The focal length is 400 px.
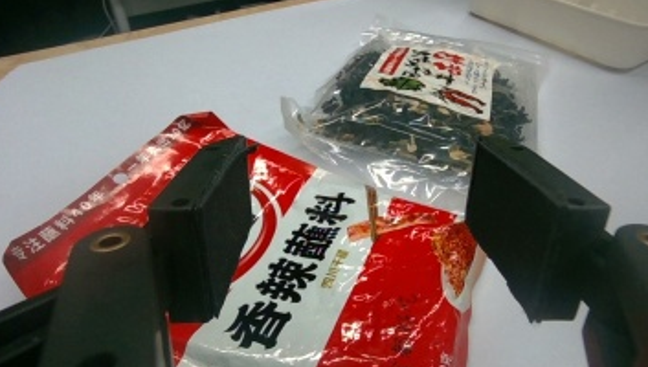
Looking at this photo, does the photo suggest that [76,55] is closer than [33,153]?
No

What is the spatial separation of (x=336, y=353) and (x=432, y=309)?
0.048 metres

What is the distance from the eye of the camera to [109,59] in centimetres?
39.9

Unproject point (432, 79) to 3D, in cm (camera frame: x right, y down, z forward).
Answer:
(8.9, -8.5, 32.5)

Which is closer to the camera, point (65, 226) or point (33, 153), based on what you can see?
point (65, 226)

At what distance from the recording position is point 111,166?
0.279m

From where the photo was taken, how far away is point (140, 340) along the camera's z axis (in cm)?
5.4

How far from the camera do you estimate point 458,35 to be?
462mm

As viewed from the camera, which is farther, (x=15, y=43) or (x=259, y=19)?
(x=15, y=43)

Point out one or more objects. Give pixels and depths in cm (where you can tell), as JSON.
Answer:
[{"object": "red sauce packet", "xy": [333, 294], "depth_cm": 19.1}, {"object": "clear bag", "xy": [419, 112]}, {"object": "bin", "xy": [592, 8]}]

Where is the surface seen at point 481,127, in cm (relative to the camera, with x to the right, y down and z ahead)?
(11.3, -4.0, 28.2)

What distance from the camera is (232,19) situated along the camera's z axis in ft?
1.595

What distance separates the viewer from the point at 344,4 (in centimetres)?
53.7

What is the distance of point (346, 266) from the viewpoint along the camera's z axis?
204mm

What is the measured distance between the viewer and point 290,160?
275 millimetres

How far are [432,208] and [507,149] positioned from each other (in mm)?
141

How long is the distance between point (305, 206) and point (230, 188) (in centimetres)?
15.5

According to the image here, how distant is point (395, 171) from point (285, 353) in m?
0.137
